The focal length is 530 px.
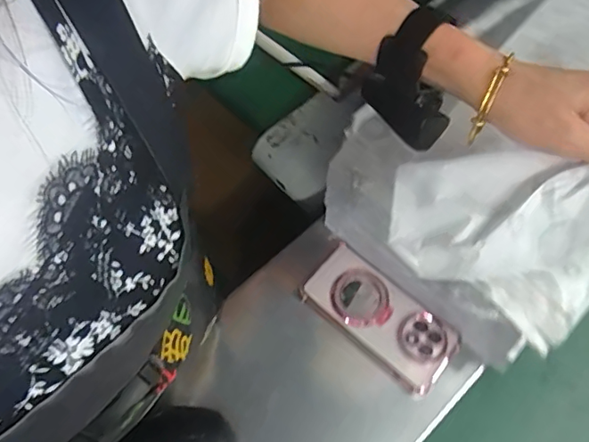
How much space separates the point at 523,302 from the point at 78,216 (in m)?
0.40

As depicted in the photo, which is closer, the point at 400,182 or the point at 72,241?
the point at 72,241

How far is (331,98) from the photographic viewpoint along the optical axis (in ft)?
2.62

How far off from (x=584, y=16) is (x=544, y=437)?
1.594 ft

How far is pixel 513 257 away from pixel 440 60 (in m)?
0.14

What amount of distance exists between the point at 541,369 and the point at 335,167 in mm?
314

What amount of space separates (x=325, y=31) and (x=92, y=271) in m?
0.25

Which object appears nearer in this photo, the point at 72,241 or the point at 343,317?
the point at 72,241

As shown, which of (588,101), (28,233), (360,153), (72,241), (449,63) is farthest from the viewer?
(360,153)

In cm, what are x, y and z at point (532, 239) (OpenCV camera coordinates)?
(15.1, 1.1, 34.2)

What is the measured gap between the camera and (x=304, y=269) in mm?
727

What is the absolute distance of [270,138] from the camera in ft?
2.51

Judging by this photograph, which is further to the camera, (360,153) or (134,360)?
(360,153)

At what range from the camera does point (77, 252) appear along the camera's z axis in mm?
228

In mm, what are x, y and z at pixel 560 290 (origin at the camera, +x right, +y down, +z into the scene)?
(239, 63, 486)

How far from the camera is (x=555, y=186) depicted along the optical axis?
0.34 m

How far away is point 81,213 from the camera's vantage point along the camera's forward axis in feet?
0.74

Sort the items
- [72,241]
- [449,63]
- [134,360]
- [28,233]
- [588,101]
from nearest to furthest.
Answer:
[28,233]
[72,241]
[134,360]
[588,101]
[449,63]

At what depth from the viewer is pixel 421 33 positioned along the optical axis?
14.08 inches

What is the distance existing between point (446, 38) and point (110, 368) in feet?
0.94

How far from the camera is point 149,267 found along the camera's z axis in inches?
10.40

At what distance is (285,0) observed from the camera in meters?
0.40

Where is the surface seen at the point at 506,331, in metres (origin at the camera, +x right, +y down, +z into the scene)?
(0.205, 0.107, 0.523)
